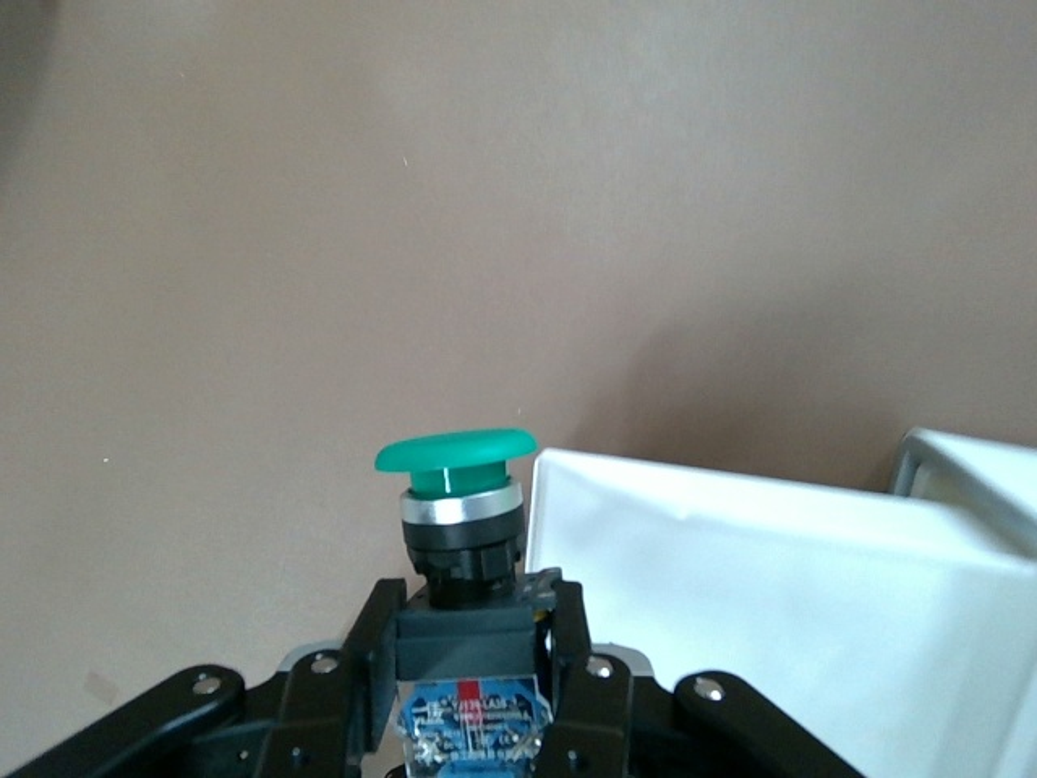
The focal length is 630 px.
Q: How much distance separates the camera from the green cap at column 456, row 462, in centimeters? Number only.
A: 14.6
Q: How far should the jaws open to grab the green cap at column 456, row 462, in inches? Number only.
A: 0.6
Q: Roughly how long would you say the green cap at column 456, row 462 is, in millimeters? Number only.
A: 31
